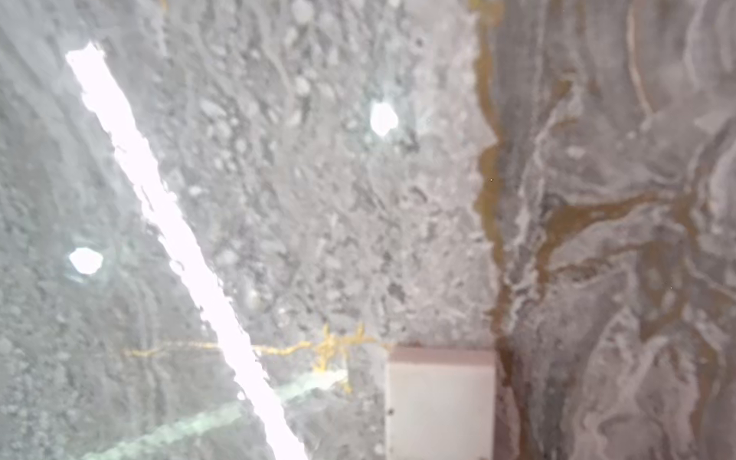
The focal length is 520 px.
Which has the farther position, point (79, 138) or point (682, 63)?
point (79, 138)

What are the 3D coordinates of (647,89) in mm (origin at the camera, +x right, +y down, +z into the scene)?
(40, -18, 71)

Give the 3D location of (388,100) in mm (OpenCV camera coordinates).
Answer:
(4, -17, 79)

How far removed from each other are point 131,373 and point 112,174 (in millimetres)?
33

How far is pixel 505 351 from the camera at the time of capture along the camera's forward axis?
82mm

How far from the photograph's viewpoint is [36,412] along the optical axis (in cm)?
10.3

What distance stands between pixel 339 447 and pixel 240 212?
42mm

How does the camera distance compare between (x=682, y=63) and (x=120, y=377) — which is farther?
(x=120, y=377)

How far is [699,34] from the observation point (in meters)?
0.07

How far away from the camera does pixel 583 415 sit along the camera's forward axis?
0.265 feet

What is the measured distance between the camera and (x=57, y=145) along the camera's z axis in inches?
3.62

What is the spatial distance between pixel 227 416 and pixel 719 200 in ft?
0.29

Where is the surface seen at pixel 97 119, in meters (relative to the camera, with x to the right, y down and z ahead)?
(-0.041, -0.015, 0.090)

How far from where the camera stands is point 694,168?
0.07 meters

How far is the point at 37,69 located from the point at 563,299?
0.290ft

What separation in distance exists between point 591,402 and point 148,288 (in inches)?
3.05

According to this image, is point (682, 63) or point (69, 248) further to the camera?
point (69, 248)

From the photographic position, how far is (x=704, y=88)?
0.07m

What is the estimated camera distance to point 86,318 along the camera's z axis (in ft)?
0.32

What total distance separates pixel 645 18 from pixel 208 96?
6.4cm

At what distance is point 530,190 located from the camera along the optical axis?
0.252 ft
